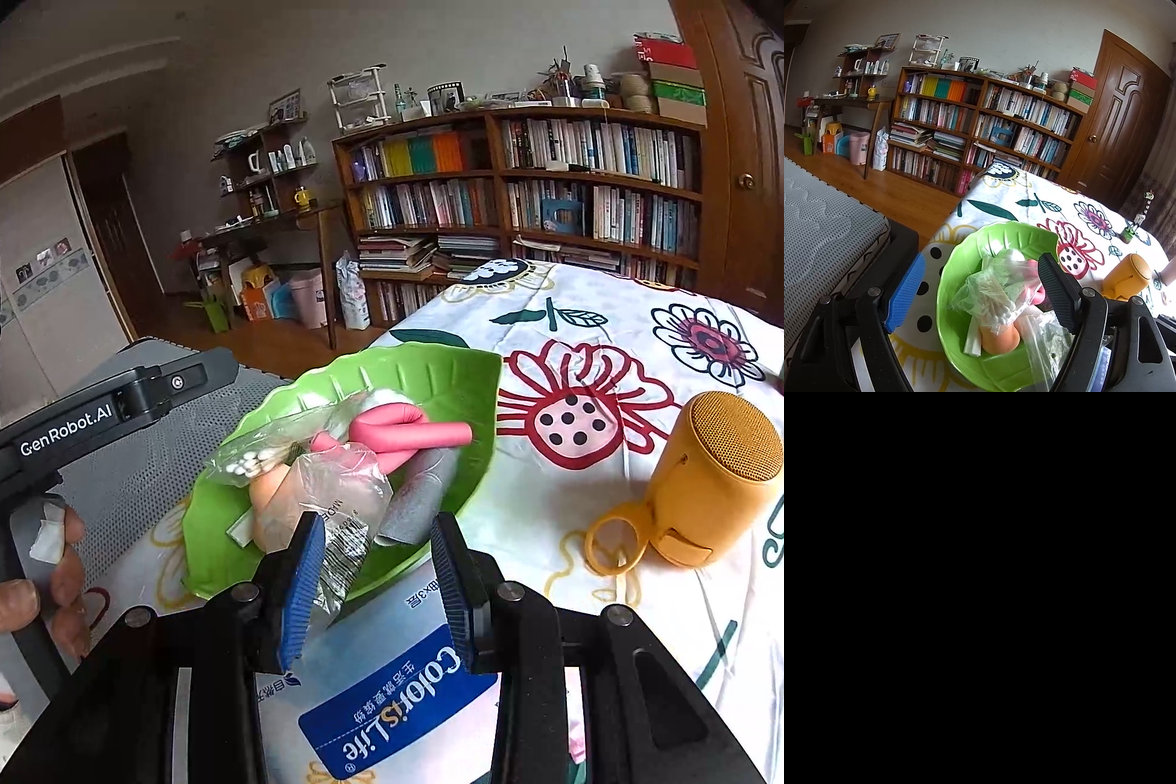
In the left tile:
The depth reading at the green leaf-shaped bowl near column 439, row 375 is 29.5 centimetres.
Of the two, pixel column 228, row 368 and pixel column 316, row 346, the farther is pixel column 316, row 346.
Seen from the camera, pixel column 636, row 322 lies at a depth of 34.4 centimetres.
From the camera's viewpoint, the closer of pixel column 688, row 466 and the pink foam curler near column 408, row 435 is pixel column 688, row 466.
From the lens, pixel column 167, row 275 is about 378.0 centimetres away.
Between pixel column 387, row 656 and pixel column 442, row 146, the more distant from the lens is pixel column 442, row 146.
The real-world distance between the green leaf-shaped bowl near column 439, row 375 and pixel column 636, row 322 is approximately 24.9 centimetres.
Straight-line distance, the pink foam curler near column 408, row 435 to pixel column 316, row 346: 190.2 centimetres.
